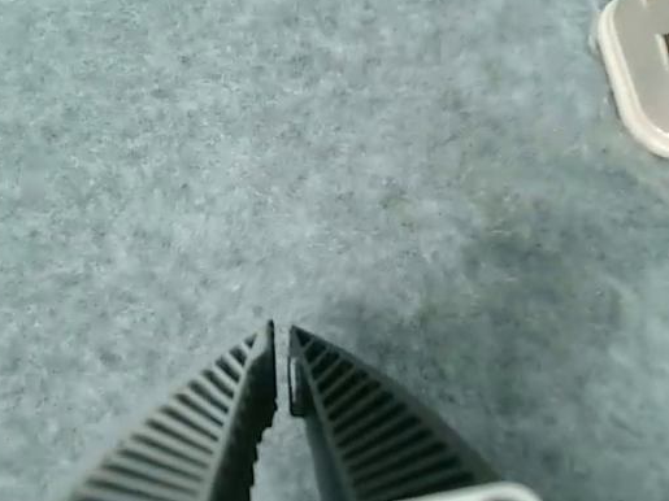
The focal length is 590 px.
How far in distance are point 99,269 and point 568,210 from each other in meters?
0.143

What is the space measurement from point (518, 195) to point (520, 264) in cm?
2.1

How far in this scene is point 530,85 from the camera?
7.38 inches

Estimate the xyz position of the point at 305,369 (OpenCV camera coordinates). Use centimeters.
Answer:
(-0.5, 2.2, 11.2)

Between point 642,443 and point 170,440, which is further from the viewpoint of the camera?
point 642,443

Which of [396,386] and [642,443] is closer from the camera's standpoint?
[396,386]

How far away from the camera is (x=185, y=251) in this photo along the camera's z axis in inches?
7.16

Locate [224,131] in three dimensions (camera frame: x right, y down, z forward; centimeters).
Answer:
(-3.6, -3.9, 19.1)

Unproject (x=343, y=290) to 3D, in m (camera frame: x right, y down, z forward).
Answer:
(0.003, 0.012, 0.175)

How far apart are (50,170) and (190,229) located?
0.173ft

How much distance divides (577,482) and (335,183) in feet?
0.350

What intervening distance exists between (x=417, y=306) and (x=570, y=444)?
54 mm

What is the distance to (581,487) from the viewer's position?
15.9 cm

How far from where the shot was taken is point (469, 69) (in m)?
0.190

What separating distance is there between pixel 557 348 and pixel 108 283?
134 millimetres

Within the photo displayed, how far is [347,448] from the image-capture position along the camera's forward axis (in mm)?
87

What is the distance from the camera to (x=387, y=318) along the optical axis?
0.566 feet

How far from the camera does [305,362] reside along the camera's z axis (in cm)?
11.5

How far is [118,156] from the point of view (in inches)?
7.55

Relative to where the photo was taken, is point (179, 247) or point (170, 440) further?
point (179, 247)

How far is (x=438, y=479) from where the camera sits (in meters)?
0.079
